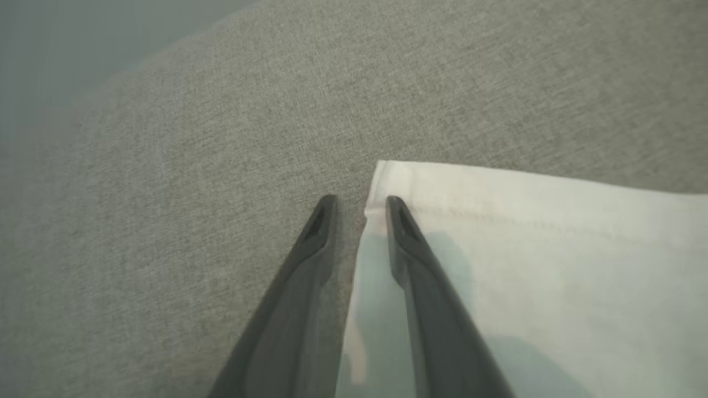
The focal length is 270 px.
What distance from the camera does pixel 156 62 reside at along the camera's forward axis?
0.466 feet

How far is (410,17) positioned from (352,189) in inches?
3.22

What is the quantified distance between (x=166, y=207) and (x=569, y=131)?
0.513ft

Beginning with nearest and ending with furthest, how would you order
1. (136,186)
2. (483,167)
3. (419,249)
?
(419,249)
(483,167)
(136,186)

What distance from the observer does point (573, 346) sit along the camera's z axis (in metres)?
0.076

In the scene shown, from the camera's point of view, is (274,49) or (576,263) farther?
(274,49)

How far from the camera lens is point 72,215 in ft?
0.392

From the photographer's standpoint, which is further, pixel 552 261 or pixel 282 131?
pixel 282 131

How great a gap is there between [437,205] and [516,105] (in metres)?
0.048

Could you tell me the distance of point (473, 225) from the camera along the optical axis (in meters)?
0.088

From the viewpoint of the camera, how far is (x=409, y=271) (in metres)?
0.069

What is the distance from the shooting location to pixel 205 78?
12.9 centimetres

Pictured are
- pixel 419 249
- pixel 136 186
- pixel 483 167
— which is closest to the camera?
pixel 419 249

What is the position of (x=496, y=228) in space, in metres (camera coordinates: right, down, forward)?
(0.046, 0.013, 0.087)

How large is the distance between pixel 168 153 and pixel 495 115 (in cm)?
13.7

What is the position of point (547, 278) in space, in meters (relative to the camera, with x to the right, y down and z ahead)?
(0.060, 0.027, 0.081)

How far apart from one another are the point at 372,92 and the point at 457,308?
84mm

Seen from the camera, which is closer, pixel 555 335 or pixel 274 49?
pixel 555 335

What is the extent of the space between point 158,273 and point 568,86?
0.560ft

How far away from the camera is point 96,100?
0.141 meters

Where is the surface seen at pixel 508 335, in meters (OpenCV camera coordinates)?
(0.047, 0.044, 0.079)

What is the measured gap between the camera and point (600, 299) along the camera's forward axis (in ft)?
0.254

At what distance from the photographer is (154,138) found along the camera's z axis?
123mm
